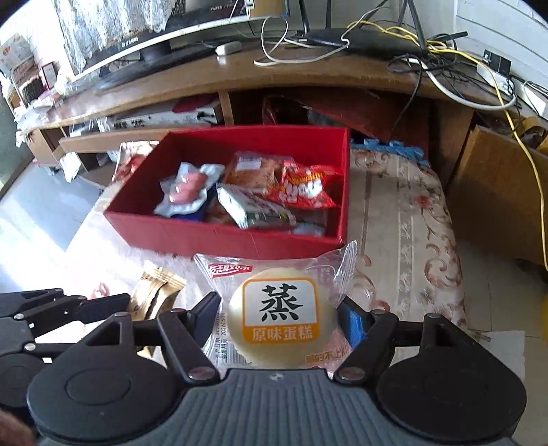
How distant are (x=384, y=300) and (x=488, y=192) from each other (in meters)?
0.277

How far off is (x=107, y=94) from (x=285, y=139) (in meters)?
0.531

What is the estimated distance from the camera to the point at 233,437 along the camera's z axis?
3.7 centimetres

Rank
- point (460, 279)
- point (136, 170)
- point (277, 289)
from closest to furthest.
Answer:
point (277, 289) < point (460, 279) < point (136, 170)

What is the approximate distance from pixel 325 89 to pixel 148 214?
37.4 cm

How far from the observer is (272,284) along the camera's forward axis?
112mm

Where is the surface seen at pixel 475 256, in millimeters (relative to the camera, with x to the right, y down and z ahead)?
(517, 46, 511)

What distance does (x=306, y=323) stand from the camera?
4.07 inches

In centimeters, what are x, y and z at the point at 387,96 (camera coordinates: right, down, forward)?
(21.6, -27.1, 40.2)

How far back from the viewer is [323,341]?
103mm

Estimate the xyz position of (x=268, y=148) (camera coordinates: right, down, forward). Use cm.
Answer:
(-1.0, -13.1, 35.8)

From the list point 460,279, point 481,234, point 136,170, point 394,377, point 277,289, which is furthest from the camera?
point 481,234

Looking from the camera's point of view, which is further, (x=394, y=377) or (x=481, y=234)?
(x=481, y=234)

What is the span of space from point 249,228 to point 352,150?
9.07 inches

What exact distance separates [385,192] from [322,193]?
114 millimetres

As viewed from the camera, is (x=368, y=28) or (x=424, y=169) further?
(x=368, y=28)

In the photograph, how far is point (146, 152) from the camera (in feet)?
1.510

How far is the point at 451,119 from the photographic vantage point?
36.0 cm

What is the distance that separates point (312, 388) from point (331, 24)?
2.249 ft

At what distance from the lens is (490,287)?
456mm

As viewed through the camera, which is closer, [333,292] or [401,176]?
[333,292]

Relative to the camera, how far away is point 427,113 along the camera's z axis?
17.34 inches

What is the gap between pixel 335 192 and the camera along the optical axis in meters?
0.289
